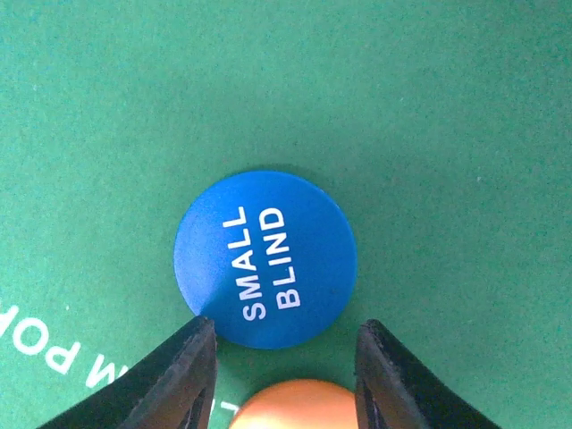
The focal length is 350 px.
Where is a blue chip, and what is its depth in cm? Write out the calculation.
Location: (266, 258)
Opposite edges: (174, 260), (356, 260)
Apparent size = 356 - 174 = 182 px
True size: about 4.8 cm
Depth = focal length * true size / apparent size = 350 * 4.8 / 182 = 9.2 cm
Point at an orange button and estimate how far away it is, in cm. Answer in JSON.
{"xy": [297, 404], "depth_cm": 9.5}
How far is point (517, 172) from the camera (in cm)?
9.4
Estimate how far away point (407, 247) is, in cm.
9.6
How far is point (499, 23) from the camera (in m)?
0.09
